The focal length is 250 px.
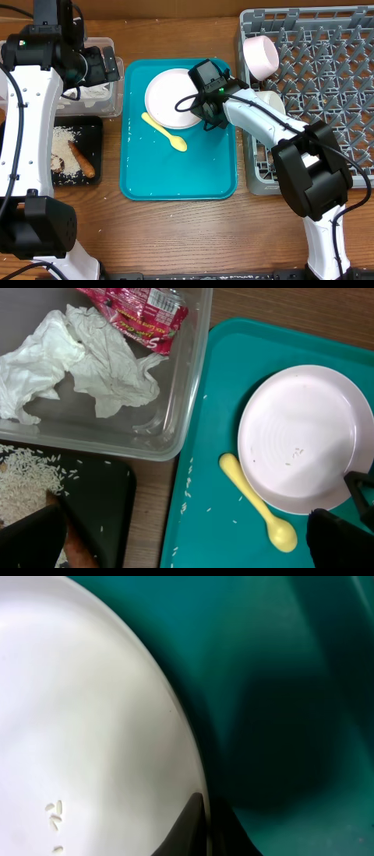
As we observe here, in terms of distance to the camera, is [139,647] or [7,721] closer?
[139,647]

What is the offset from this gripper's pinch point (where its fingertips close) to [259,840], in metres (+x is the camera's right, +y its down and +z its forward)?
(0.021, 0.015, 0.003)

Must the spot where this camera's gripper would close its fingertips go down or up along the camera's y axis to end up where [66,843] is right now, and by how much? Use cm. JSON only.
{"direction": "down", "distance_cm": 2.7}

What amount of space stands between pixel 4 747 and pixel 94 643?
7.4 cm

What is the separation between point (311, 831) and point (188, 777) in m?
0.050

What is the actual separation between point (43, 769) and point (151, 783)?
0.188 ft

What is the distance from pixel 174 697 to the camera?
0.099 metres

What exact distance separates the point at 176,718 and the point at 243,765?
3.1 cm

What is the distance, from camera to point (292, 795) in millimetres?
90

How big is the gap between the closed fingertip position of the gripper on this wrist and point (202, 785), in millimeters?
9

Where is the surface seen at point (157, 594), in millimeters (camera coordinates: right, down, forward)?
(-11, -47, 97)

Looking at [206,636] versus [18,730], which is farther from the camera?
[18,730]

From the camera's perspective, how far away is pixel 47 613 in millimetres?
111

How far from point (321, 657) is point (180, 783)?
7.0cm

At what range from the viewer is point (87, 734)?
116 mm

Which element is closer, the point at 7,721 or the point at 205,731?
the point at 205,731

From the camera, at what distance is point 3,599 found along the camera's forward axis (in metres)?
0.116

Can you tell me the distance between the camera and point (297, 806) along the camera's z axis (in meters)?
0.090

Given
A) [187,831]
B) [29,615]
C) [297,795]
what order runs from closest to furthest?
[187,831]
[297,795]
[29,615]

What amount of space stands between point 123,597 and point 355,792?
0.368ft

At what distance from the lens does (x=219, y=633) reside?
0.297 feet

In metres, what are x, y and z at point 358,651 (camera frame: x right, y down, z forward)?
(0.053, -0.020, 0.073)

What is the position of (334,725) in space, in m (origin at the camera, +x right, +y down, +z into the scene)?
(0.049, 0.003, 0.081)

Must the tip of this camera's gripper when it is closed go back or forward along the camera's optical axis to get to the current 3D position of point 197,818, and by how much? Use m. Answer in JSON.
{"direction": "back", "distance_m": 0.021}

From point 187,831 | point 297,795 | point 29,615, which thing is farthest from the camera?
point 29,615

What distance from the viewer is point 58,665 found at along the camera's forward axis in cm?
11.5

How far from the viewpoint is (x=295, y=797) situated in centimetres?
8.9
